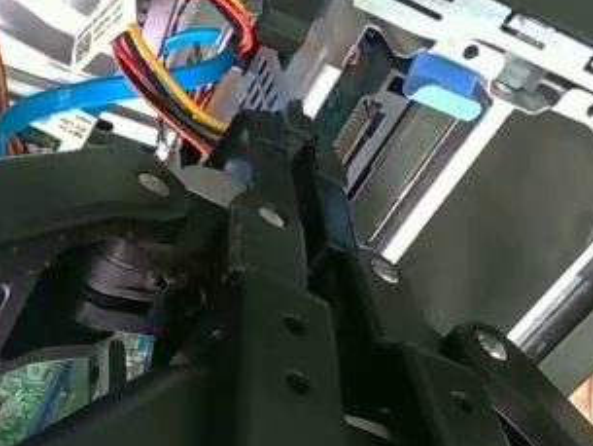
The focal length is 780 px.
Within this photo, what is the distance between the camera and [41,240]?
0.089 m

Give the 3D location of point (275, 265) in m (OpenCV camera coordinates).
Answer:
(-0.003, 0.006, 0.111)

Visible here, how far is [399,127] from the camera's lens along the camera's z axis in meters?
0.183

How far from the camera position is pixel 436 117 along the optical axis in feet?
0.603

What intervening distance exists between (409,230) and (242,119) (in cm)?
6.8

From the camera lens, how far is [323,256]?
0.138 meters

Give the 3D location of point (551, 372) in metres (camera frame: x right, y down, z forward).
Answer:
(0.068, 0.040, 0.215)

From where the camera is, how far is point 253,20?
0.737 feet

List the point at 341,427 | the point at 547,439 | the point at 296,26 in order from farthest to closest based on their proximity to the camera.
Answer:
the point at 296,26 → the point at 547,439 → the point at 341,427

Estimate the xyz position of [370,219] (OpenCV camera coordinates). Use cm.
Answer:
(1.8, -0.1, 19.9)

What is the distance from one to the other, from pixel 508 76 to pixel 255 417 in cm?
12.8

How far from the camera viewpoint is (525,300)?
0.706ft

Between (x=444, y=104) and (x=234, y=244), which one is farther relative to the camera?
(x=444, y=104)

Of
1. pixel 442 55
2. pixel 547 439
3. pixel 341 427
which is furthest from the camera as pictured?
pixel 442 55

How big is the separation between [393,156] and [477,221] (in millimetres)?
92

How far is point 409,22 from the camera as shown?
14.9 centimetres

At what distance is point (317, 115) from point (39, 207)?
104 mm

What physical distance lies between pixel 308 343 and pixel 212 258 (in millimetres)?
33

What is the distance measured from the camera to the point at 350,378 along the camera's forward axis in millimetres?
111

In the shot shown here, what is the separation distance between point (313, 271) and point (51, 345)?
1.94 inches

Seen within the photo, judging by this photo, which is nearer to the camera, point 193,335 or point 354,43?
point 193,335

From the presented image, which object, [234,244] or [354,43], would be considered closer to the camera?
[234,244]

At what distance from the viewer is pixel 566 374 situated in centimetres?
21.6
